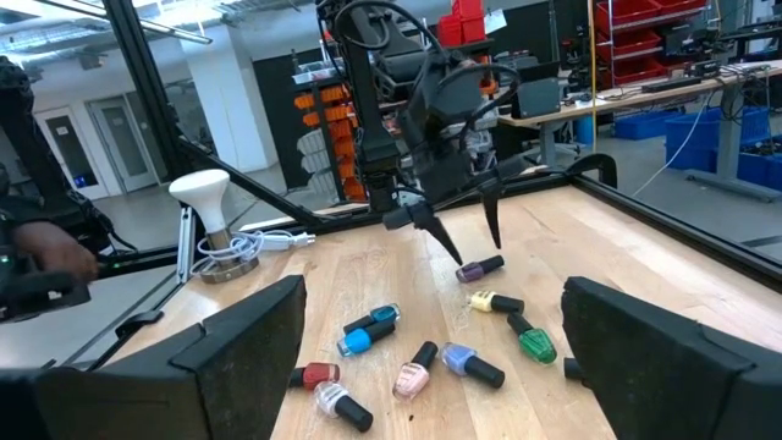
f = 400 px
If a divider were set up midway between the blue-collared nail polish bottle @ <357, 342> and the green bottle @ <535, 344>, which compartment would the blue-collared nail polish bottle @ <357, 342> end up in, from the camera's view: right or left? left
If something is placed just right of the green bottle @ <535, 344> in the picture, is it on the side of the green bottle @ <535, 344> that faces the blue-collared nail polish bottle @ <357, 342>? no
